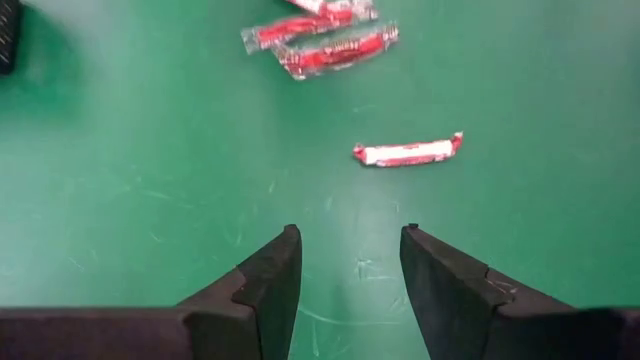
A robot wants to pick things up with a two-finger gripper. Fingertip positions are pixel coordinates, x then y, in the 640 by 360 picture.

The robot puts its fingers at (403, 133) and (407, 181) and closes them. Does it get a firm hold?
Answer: Yes

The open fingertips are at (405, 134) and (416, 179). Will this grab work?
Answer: Yes

